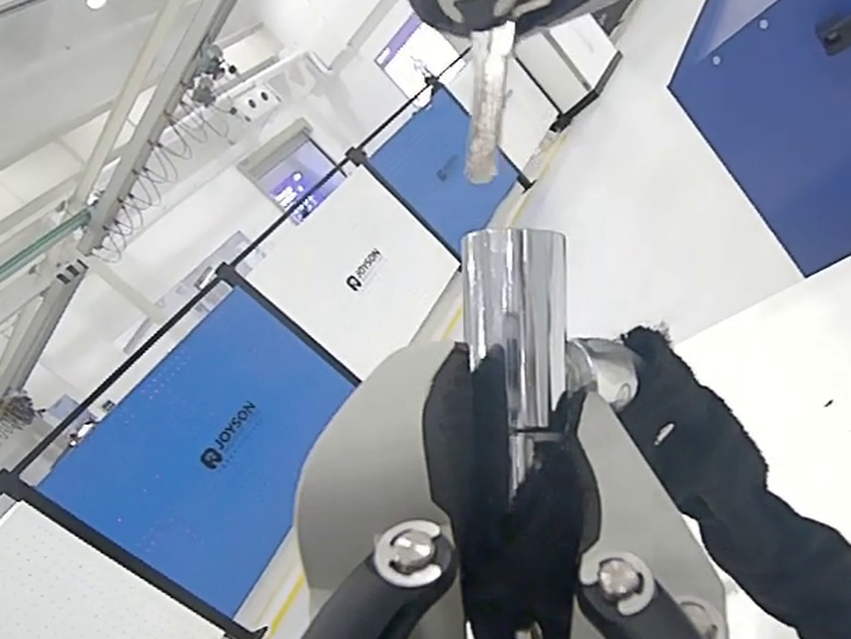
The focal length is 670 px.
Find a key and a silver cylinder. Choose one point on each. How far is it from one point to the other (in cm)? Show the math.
Key: at (490, 46), depth ≈ 13.9 cm
Silver cylinder: at (515, 278), depth ≈ 12.3 cm
Gap in the image plane ≈ 5.2 cm
Depth gap = 13.9 − 12.3 = 1.6 cm
Distance = √(gap in the image plane² + depth gap²) = √(5.2² + 1.6²) = 5.4 cm
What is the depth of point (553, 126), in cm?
635.9
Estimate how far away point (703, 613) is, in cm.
8.8
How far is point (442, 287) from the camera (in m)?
4.604
